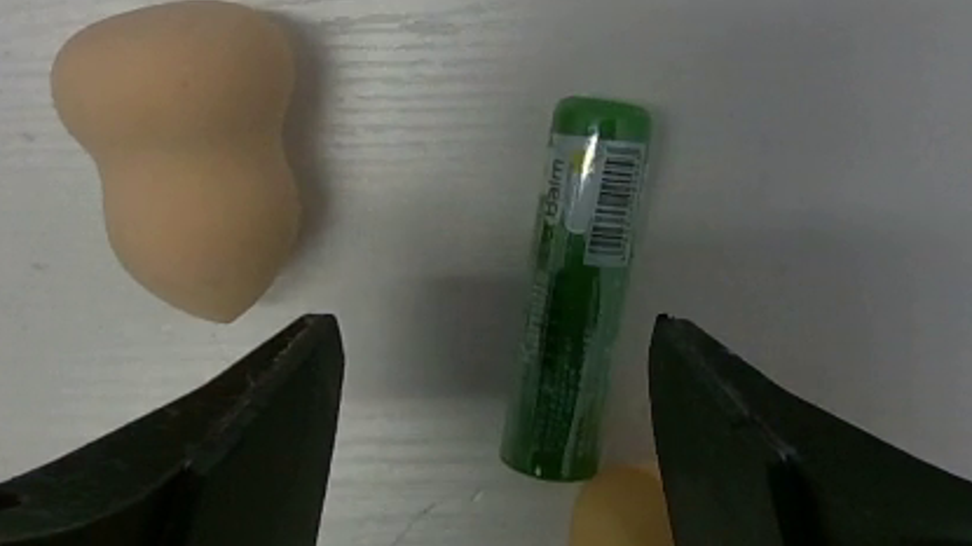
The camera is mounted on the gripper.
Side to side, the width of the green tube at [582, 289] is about 1.7 cm.
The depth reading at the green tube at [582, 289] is 15.9 cm.
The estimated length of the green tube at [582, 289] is 6.8 cm.
